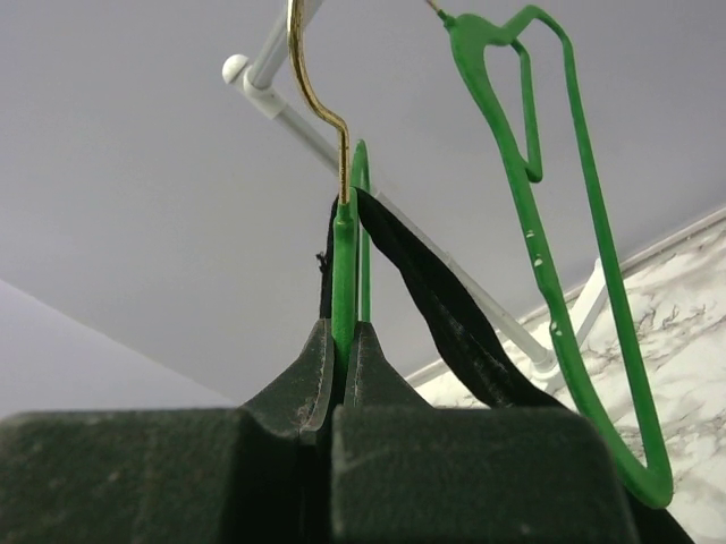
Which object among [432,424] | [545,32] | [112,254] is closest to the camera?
[432,424]

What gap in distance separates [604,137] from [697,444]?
0.368 metres

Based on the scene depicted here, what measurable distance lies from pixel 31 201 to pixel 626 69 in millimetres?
879

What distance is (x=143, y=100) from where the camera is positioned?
59.0cm

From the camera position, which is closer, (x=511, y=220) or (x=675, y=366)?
(x=675, y=366)

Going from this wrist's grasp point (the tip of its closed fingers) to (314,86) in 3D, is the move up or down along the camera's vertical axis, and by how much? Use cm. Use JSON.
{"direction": "up", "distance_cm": 25.7}

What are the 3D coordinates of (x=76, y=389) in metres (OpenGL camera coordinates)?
(-0.536, -0.213, -0.815)

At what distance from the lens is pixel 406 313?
789 mm

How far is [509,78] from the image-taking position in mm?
532

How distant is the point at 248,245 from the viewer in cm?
73.0

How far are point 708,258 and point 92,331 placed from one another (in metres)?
1.055

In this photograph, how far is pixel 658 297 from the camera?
582mm

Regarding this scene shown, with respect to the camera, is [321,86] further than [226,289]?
No

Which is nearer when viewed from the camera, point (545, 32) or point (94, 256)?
point (545, 32)

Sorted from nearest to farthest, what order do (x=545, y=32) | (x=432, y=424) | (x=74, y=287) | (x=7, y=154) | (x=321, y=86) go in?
1. (x=432, y=424)
2. (x=545, y=32)
3. (x=321, y=86)
4. (x=7, y=154)
5. (x=74, y=287)

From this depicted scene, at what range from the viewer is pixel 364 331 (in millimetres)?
132

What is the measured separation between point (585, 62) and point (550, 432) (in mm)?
596

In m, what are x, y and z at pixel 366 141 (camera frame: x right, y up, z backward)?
(0.001, 0.179, -0.598)

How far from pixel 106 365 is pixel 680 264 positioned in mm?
996

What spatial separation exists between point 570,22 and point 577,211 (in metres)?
0.249

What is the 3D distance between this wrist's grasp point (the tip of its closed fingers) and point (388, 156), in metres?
0.496

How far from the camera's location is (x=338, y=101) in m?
0.568

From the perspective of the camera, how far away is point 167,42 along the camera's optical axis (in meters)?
0.542

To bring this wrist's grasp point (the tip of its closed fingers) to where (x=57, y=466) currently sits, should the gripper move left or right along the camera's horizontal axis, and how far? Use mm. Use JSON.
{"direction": "left", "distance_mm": 16}

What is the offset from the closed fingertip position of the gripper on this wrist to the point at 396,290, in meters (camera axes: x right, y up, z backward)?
(0.058, -0.008, -0.610)

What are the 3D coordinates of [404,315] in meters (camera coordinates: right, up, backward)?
(0.068, -0.073, -0.794)

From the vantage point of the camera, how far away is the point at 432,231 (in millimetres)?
677
